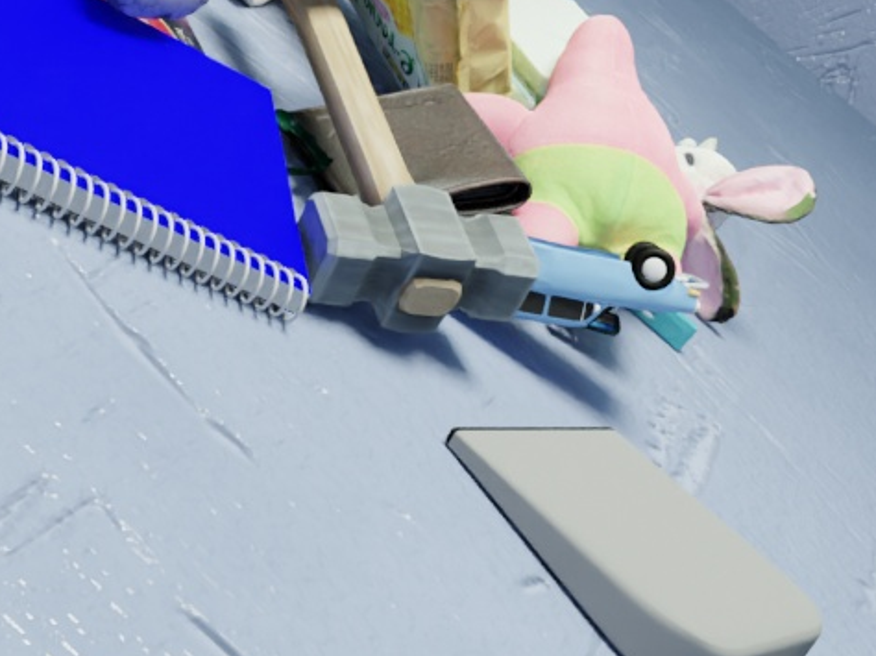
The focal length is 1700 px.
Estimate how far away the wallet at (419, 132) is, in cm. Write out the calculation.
Edges: (288, 148), (505, 149)
Actual span ≈ 12.4 cm
Apparent span = √((505 - 288)² + (149 - 148)²) = 217 px
Depth = focal length × actual span / apparent span = 1700 × 12.4 / 217 = 97.1 cm
